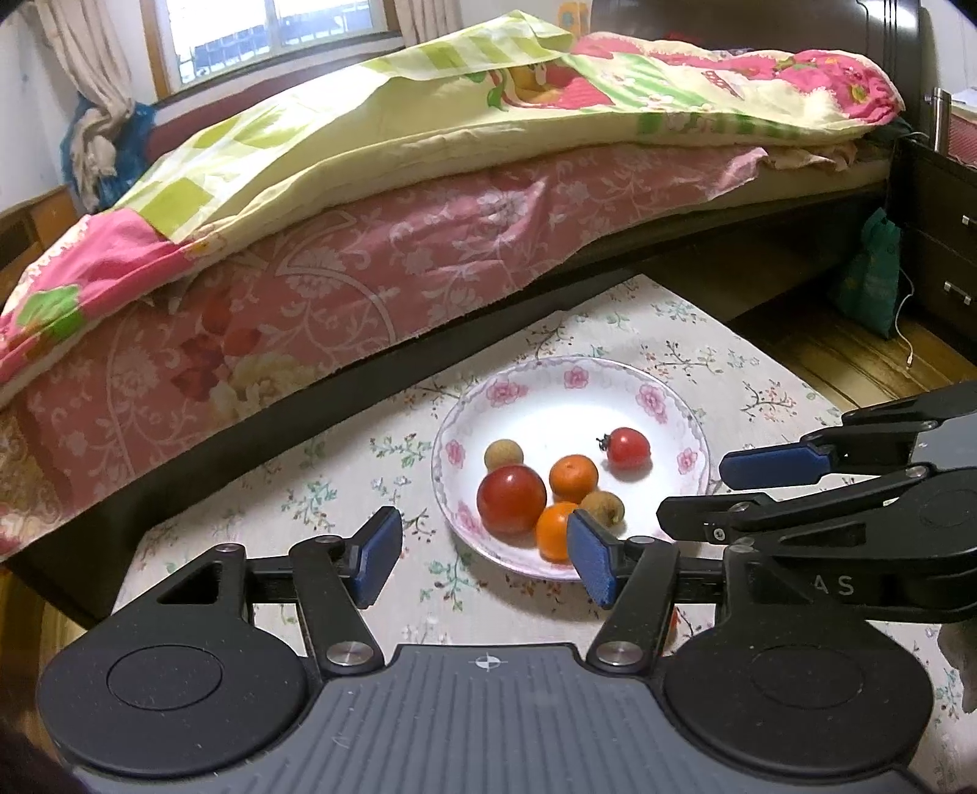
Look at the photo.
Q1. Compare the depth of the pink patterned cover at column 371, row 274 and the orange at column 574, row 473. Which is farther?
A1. pink patterned cover

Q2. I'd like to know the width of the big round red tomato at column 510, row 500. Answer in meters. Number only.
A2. 0.041

